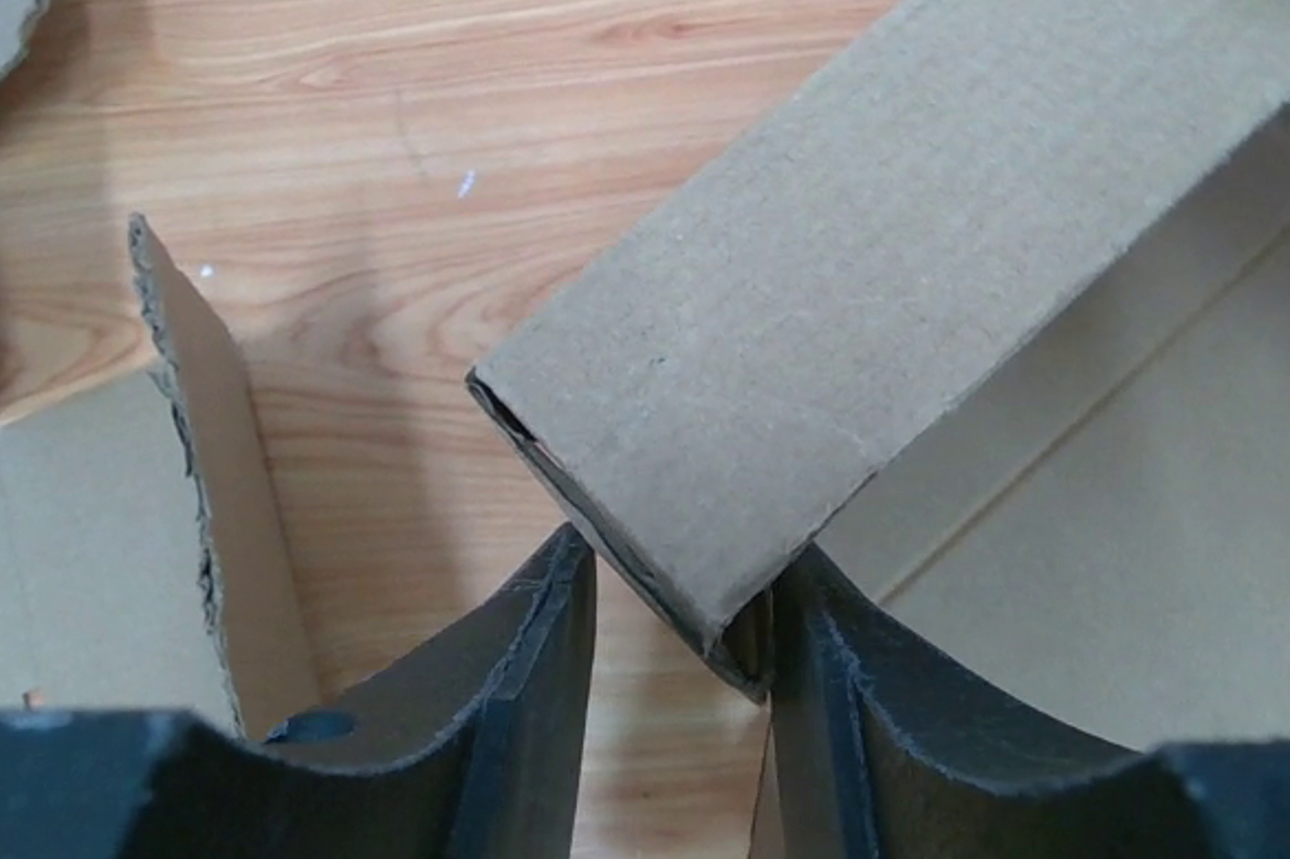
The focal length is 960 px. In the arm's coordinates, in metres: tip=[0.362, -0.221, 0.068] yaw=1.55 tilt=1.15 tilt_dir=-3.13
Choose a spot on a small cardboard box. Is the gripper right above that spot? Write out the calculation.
Small cardboard box: at (45, 556)
Going straight down, the gripper lands at: (679, 543)
Gap right in the picture ≈ -0.144 m
Gap up in the picture ≈ 0.003 m
Picture right, in the arm's axes = (cos(yaw), sin(yaw)) = (cos(1.55), sin(1.55)) = (0.021, 1.000)
Picture up, in the arm's axes = (-sin(yaw), cos(yaw)) = (-1.000, 0.021)
Move = gap right × picture right + gap up × picture up = -0.144 × (0.021, 1.000) + 0.003 × (-1.000, 0.021) = (-0.006, -0.144) m
New position = tip + move = (0.362, -0.221) + (-0.006, -0.144) = (0.356, -0.365) m
Length of the move = √((-0.006)² + (-0.144)²) = 0.144 m
Lined up (within 0.02 m)? 0.144 ≥ 0.02, so no
